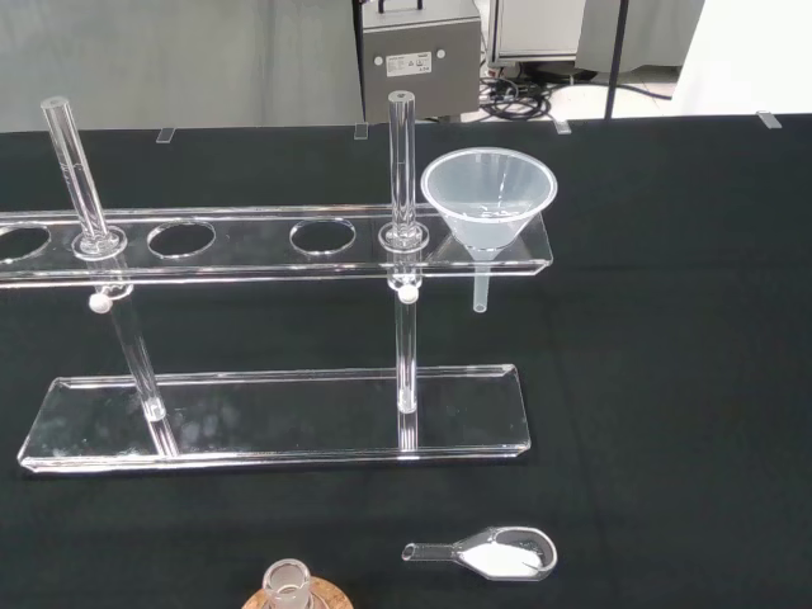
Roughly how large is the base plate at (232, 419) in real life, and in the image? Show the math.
True size ≈ 40.7 cm
Opposite edges: (33, 426), (523, 409)
Apparent size = sqrt((523 - 33)^2 + (426 - 409)^2) = 490 px
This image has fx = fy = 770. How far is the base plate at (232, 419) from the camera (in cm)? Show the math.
Depth = focal length * true size / apparent size = 770 * 40.7 / 490 = 64.0 cm
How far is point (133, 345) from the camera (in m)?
0.60
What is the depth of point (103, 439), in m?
0.64
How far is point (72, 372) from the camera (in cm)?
69.7
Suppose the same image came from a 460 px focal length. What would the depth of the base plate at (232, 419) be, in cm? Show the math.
Depth = focal length * true size / apparent size = 460 * 40.7 / 490 = 38.2 cm
